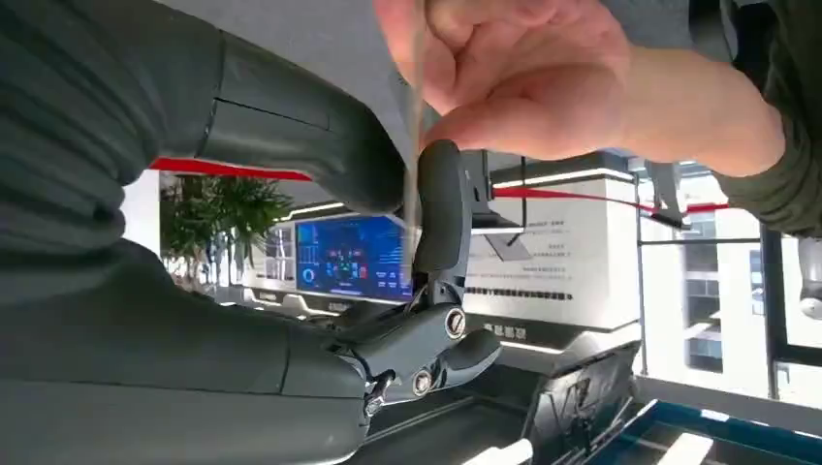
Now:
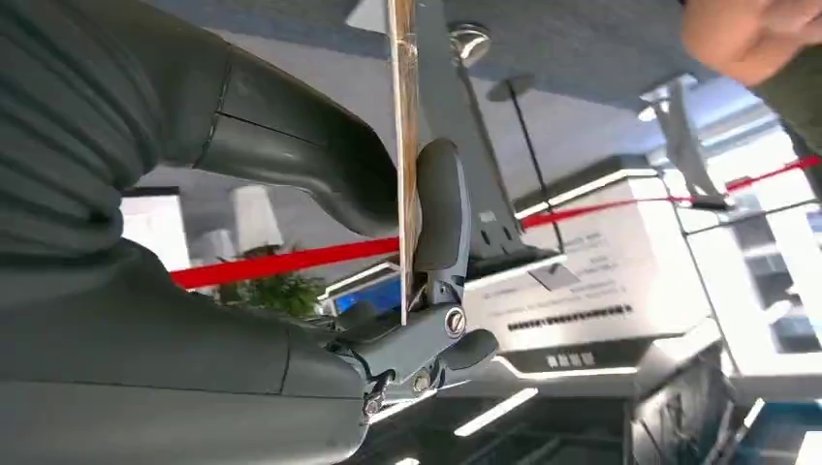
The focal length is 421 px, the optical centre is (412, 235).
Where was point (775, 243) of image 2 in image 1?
[716, 271]
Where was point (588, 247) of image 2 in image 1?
[550, 232]
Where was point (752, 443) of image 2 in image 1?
[635, 432]
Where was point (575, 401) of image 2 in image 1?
[498, 368]
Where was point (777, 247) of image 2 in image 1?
[717, 275]
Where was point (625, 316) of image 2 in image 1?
[565, 303]
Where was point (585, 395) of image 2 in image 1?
[509, 365]
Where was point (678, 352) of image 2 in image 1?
[600, 344]
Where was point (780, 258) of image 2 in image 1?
[716, 285]
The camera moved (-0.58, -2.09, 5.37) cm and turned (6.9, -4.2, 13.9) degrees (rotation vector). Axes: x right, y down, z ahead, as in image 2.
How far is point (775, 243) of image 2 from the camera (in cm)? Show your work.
In image 1: (716, 271)
Lens distortion: small
With the camera's turn undone = (716, 271) rotated by (-6.9, 4.2, -13.9) degrees = (774, 242)
Parallax in x = 774 - 775 = -1 px, too small to triangulate
Estimated depth ≈ 485.1 cm
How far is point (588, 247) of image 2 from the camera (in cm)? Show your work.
In image 1: (550, 232)
Lens distortion: small
With the camera's turn undone = (550, 232) rotated by (-6.9, 4.2, -13.9) degrees = (586, 245)
Parallax in x = 586 - 588 = -2 px, too small to triangulate
Estimated depth ≈ 545.9 cm
